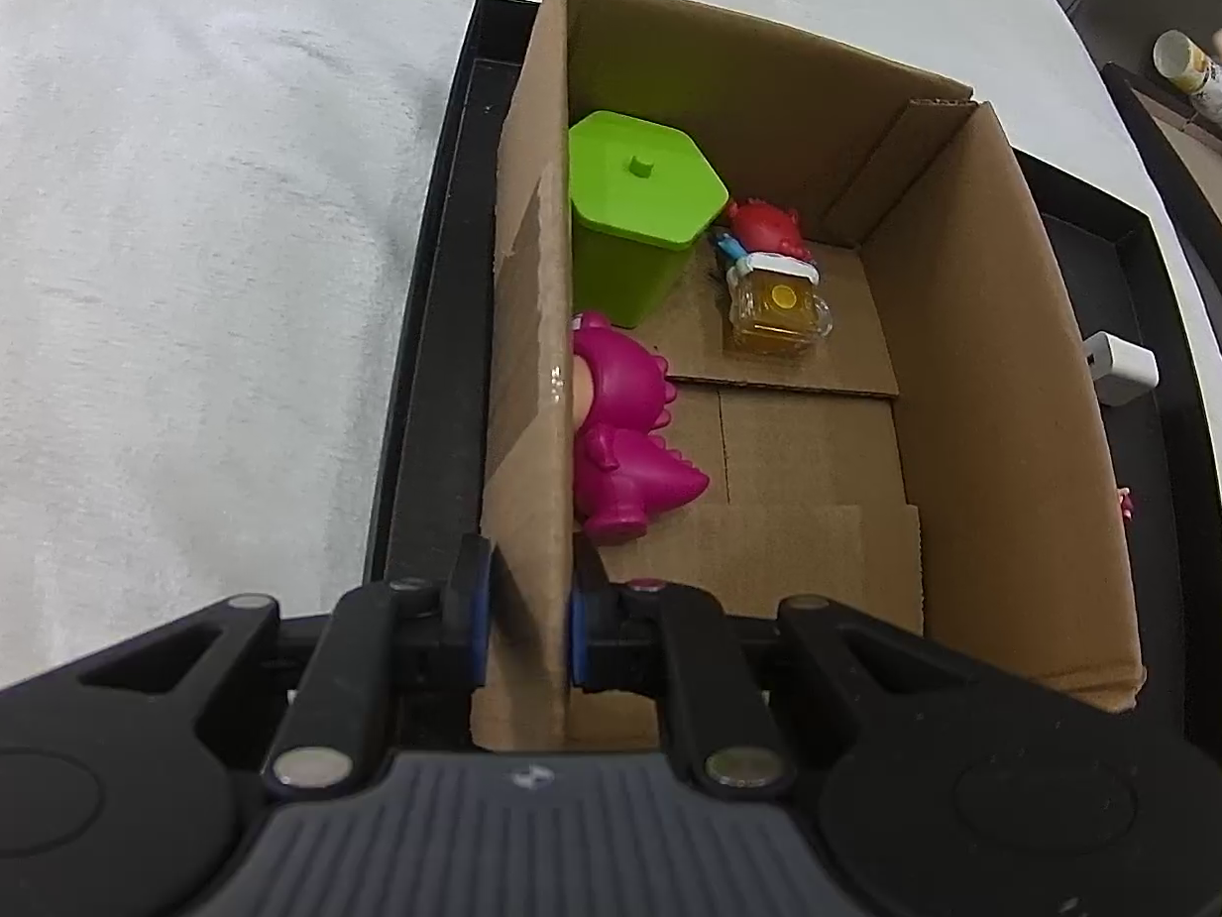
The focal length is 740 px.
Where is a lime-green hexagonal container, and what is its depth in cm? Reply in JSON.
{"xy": [642, 210], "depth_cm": 20.3}
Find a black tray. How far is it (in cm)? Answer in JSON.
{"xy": [429, 349], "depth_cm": 23.3}
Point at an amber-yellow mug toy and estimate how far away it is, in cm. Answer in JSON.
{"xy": [781, 309], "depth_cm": 23.0}
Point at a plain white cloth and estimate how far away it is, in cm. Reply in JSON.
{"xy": [92, 190], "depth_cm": 23.9}
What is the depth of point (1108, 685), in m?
0.12
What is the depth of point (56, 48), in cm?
27.3
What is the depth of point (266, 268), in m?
0.24
